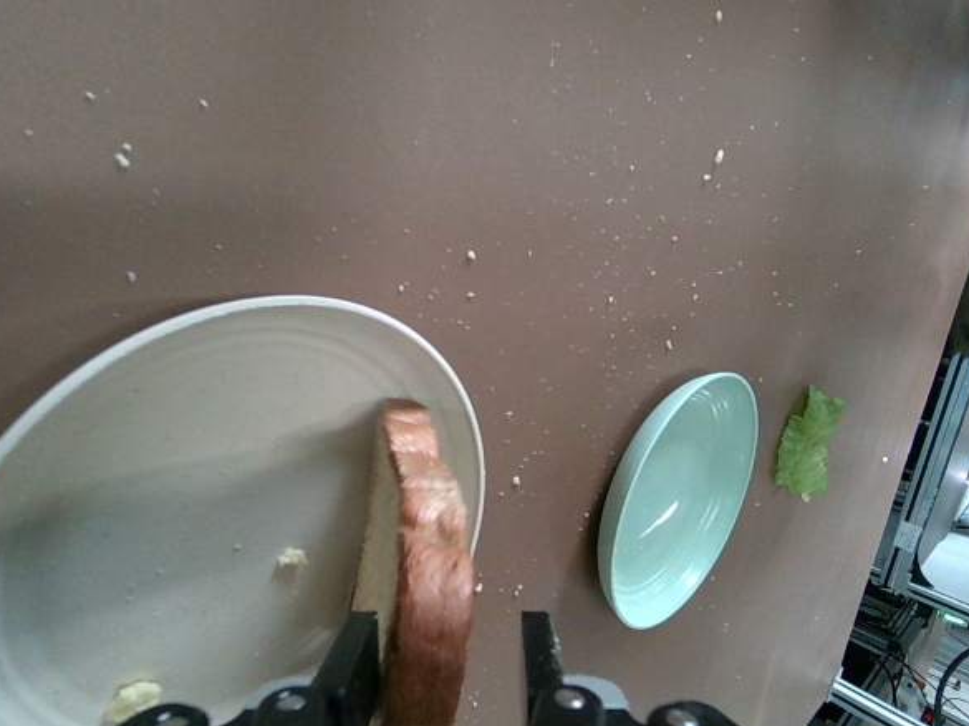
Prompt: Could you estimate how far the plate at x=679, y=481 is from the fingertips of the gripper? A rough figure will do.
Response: 15 in.

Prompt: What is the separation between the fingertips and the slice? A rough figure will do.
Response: 1 in.

